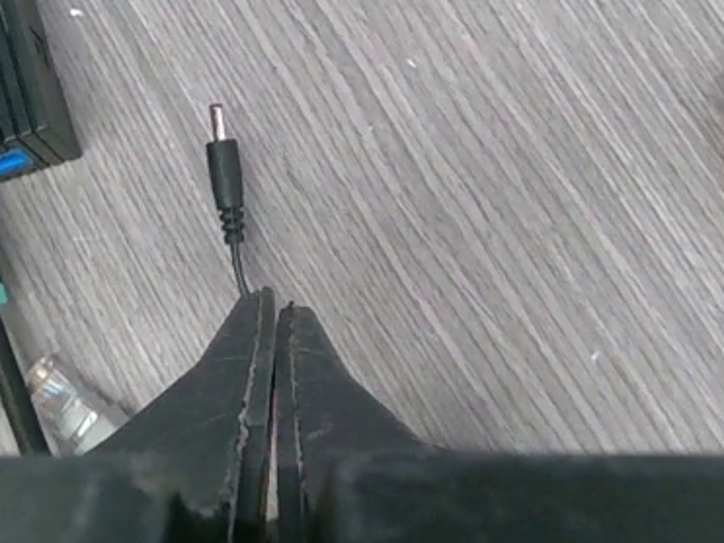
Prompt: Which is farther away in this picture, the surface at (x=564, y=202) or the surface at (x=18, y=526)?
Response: The surface at (x=564, y=202) is the farther one.

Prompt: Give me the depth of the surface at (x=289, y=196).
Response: Depth: 8.9 inches.

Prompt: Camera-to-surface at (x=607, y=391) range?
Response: The surface at (x=607, y=391) sits about 8.9 inches away.

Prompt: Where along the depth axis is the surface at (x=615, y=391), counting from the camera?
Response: Depth: 8.9 inches.

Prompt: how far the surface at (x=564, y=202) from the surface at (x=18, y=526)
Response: That's roughly 8.4 inches.

